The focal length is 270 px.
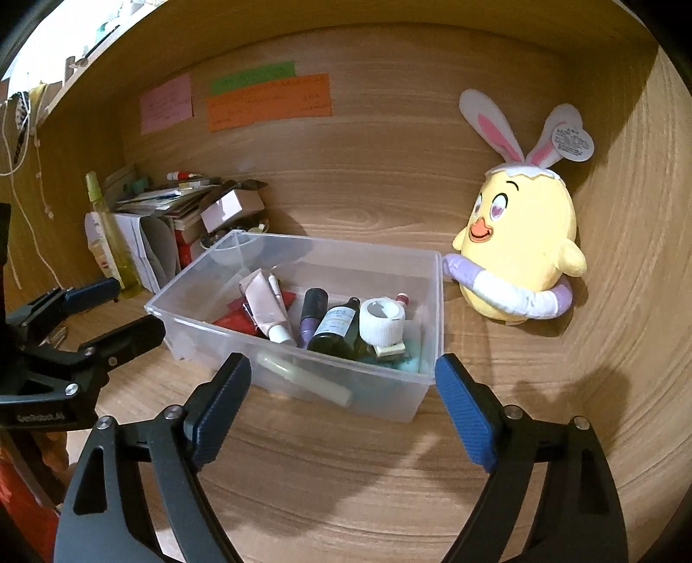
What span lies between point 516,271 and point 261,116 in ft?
1.255

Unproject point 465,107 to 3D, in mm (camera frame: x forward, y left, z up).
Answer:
(249, -154, 223)

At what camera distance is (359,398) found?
186 millimetres

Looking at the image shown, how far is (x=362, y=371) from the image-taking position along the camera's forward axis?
0.156 meters

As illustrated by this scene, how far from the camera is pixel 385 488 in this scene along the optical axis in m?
0.151

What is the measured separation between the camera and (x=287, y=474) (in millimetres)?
162

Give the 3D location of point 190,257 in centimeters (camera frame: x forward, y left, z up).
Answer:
(36.2, 23.1, 4.5)

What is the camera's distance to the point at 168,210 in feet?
0.986

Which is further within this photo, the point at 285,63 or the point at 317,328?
the point at 285,63

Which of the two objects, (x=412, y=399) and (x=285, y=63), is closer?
(x=412, y=399)

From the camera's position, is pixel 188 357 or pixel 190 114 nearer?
pixel 188 357

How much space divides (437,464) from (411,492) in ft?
0.100

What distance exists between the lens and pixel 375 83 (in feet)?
0.880

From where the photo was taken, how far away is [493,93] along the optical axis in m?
0.231

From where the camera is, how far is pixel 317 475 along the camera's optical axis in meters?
0.162

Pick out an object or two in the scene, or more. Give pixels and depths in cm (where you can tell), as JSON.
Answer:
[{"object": "pink tube", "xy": [264, 307], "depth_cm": 27.6}, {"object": "purple bottle", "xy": [313, 313], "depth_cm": 26.6}, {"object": "yellow-green spray bottle", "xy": [108, 234]}, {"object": "clear plastic bin", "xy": [182, 321]}, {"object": "white cap", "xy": [383, 321], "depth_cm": 20.9}, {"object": "dark green bottle", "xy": [339, 331], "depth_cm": 21.9}]

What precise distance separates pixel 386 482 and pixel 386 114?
391 millimetres

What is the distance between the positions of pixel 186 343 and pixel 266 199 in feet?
0.868
